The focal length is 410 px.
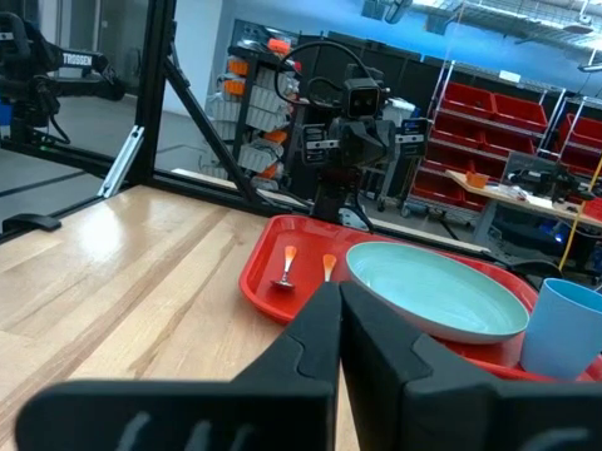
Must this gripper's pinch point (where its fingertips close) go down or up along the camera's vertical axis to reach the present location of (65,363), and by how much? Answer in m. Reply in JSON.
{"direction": "down", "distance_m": 0.086}

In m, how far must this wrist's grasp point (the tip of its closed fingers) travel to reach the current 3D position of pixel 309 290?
0.412

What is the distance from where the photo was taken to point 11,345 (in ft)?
1.008

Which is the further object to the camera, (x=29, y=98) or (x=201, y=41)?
(x=201, y=41)

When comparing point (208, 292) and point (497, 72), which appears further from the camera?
point (497, 72)

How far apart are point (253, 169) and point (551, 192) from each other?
6.403 feet

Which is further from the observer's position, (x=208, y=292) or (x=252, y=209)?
(x=252, y=209)

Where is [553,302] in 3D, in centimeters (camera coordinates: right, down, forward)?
(26.1, 8.0, 42.1)

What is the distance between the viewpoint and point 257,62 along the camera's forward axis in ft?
8.585

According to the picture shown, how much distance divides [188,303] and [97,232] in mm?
193

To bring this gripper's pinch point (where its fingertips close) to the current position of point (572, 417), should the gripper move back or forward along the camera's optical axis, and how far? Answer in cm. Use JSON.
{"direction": "back", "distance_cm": 7.4}

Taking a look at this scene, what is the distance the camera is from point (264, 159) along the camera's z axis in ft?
9.533

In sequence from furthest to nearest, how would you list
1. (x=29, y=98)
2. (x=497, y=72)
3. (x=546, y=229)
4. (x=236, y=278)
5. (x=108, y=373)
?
1. (x=497, y=72)
2. (x=546, y=229)
3. (x=29, y=98)
4. (x=236, y=278)
5. (x=108, y=373)

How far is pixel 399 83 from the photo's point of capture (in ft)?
13.547

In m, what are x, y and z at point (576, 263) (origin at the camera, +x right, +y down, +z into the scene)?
(2.341, 0.326, 3.462)

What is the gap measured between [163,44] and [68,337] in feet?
1.705

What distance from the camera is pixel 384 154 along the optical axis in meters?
0.527

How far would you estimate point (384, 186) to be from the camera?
175.85 inches

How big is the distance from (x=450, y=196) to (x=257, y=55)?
2.738 metres

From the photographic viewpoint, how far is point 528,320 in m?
0.472

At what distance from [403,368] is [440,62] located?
182.18 inches

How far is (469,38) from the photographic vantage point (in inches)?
172.76

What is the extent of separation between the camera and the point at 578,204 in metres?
2.550

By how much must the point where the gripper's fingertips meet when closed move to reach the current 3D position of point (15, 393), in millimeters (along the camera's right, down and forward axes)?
(-202, 95, 159)

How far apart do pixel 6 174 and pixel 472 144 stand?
150.94 inches

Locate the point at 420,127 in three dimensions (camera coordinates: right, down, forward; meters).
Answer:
(0.172, -0.141, 0.586)

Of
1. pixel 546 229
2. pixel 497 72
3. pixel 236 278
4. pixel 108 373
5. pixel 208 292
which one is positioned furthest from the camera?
pixel 497 72
